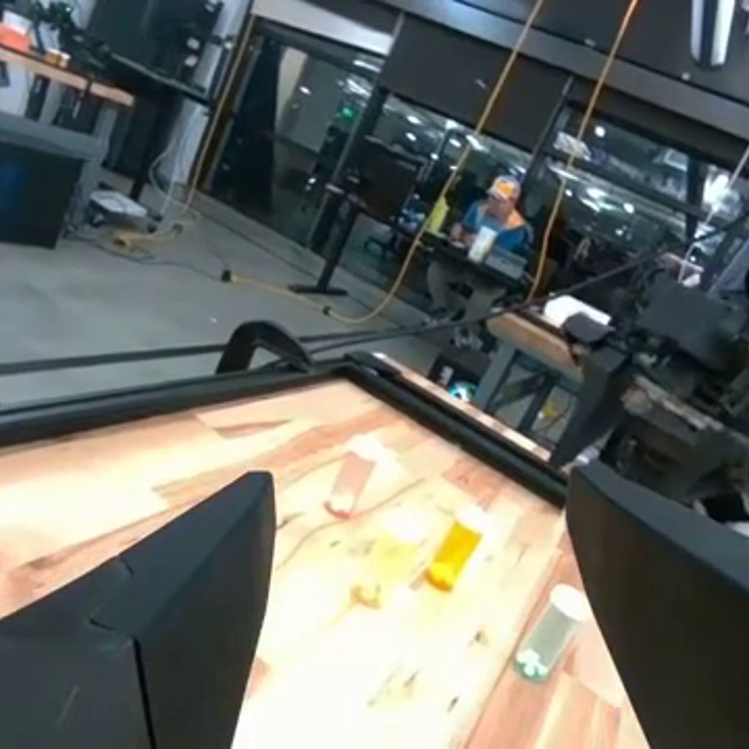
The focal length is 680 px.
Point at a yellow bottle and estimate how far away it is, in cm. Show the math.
Location: (462, 539)
Edges: (437, 585), (479, 508)
Size in the image = √((479 - 437)² + (585 - 508)²) = 88 px
True size ≈ 6.3 cm
Depth = focal length · true size / size in the image = 680 · 6.3 / 88 = 48.7 cm
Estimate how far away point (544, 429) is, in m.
2.707
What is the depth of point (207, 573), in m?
0.074
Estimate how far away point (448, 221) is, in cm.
369.9
